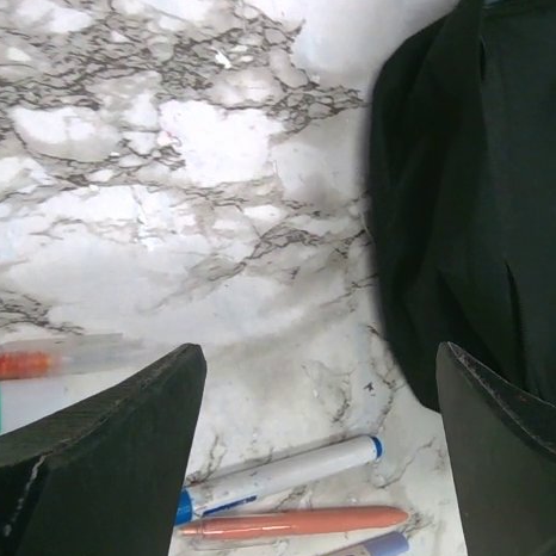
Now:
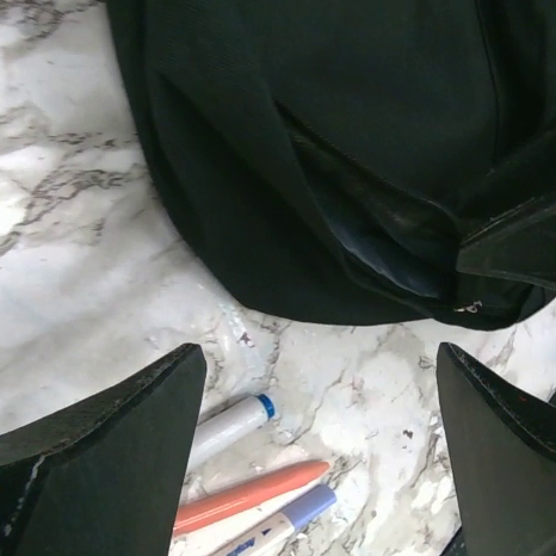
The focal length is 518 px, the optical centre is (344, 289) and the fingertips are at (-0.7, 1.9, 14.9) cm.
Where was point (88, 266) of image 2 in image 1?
[279, 300]
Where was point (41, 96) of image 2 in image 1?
[283, 171]
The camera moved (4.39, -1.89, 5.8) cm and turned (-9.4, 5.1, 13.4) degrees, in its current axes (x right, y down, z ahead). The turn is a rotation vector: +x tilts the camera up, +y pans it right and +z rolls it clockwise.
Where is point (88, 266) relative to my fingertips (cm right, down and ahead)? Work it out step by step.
Same point in image 1: (279, 300)
Lens distortion: small
Corrected for the turn = (279, 300) rotated by (9.4, -5.1, -13.4) degrees = (226, 235)
Disparity in x = 226 − 88 = 138 px
Pixels from centre = 226 − 344 = -118 px
Depth = (focal length × move right − pixels from centre × move ahead) / disparity = (518 × 4.39 − (-118) × 5.8) / 138 = (2274.02 − (-684.4)) / 138 = 2958.42 / 138 = 21.4 cm
Right of the camera = (x − centre x) × depth / focal length = (88 − 344) × 21.4 / 518 = -10.6 cm
Down from the camera = (y − centre y) × depth / focal length = (266 − 289) × 21.4 / 518 = -1.0 cm
Offset = (right, down, depth) − fingertips = (-10.6, -1.0, 21.4) − (-0.7, 1.9, 14.9) = (-9.9, -2.9, 6.5) cm
If I closed now, would that point be between the fingertips? no
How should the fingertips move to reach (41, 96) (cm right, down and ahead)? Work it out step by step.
Same point in image 1: (283, 171)
Lens distortion: small
Corrected for the turn = (283, 171) rotated by (9.4, -5.1, -13.4) degrees = (194, 100)
Disparity in x = 194 − 41 = 153 px
Pixels from centre = 194 − 344 = -150 px
Depth = (focal length × move right − pixels from centre × move ahead) / disparity = (518 × 4.39 − (-150) × 5.8) / 153 = (2274.02 − (-870)) / 153 = 3144.02 / 153 = 20.5 cm
Right of the camera ≈ -12.2 cm
Down from the camera ≈ -7.8 cm
Offset = (right, down, depth) − fingertips = (-12.2, -7.8, 20.5) − (-0.7, 1.9, 14.9) = (-11.5, -9.7, 5.6) cm
If I closed now, would that point be between the fingertips? no
